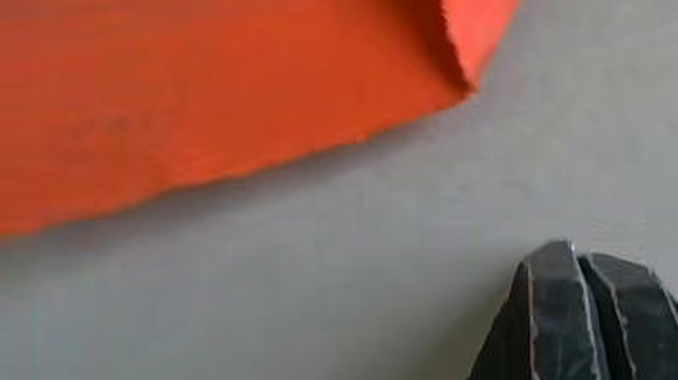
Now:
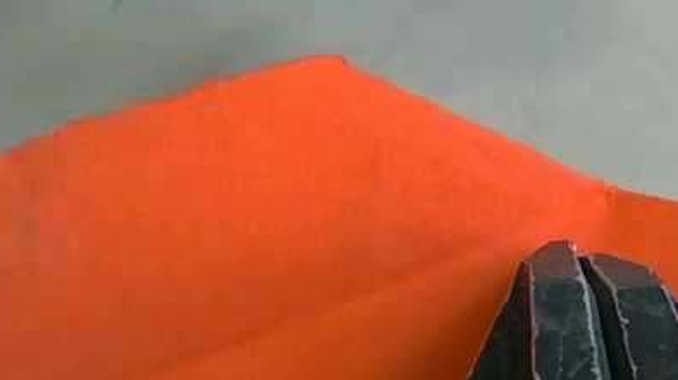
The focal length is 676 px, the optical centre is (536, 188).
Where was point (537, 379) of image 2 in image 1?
on the gripper
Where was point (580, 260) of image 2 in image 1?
on the gripper
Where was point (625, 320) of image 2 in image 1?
on the gripper
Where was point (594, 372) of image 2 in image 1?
on the gripper
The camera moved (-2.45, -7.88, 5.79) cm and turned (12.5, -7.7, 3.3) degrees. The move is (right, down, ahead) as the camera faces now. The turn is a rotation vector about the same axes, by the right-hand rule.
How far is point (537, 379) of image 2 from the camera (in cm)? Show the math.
In image 1: it moves with the camera, so can't triangulate
Estimated depth ≈ 6.5 cm
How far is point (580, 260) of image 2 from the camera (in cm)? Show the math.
In image 1: it moves with the camera, so can't triangulate
Estimated depth ≈ 9.3 cm
